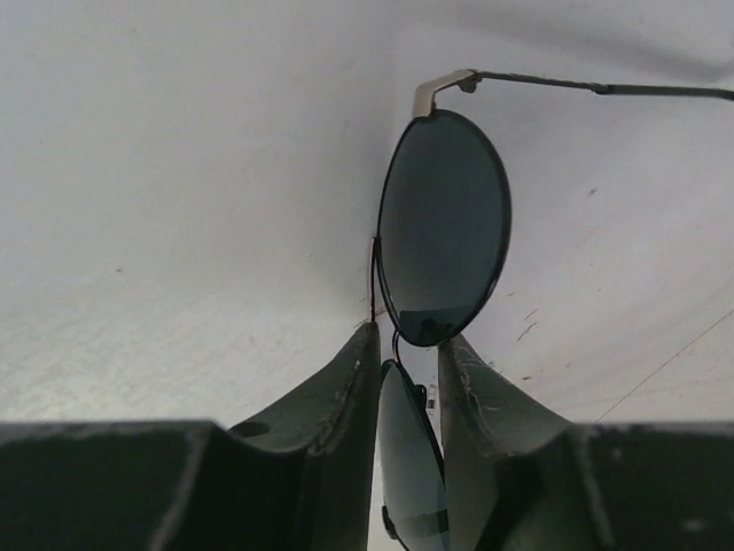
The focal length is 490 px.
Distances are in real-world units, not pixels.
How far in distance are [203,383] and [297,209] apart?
0.060m

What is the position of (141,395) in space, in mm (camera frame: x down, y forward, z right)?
(34, 147, -64)

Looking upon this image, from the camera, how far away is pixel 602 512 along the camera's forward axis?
29 millimetres

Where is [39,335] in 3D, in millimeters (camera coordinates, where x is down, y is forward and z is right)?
(15, 134, -84)

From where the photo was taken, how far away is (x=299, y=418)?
81 mm

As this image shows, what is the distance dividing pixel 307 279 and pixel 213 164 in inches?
1.58

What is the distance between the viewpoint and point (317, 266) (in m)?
0.145

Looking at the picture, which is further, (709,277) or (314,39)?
(709,277)

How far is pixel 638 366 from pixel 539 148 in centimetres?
11.0

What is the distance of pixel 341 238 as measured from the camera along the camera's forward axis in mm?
143

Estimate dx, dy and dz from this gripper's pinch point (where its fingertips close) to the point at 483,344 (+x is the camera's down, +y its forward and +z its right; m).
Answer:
(0.006, 0.022, 0.029)

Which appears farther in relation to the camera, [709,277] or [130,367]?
[709,277]

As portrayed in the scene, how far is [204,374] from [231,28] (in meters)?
0.093

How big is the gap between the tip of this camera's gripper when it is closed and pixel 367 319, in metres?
0.014

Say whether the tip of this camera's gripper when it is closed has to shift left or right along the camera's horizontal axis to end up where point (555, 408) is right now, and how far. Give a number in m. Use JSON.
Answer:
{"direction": "right", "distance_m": 0.064}

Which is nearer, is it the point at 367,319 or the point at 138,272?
the point at 138,272

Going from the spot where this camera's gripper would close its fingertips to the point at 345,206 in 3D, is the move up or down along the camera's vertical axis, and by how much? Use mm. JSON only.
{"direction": "up", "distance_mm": 38}

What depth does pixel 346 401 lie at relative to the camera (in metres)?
0.089

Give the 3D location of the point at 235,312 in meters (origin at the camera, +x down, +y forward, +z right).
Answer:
(0.011, 0.144, -0.037)

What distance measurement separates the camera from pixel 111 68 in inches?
4.52

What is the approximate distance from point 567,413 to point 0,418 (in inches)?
7.44

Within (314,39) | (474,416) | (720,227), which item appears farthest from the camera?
(720,227)

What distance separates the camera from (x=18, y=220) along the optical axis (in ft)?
0.402

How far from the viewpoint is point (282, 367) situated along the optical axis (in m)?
0.154

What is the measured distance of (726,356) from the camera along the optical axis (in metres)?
0.209

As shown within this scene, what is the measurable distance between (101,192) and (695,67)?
177 millimetres

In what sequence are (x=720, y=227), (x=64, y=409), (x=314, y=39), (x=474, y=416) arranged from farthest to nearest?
(x=720, y=227), (x=64, y=409), (x=314, y=39), (x=474, y=416)
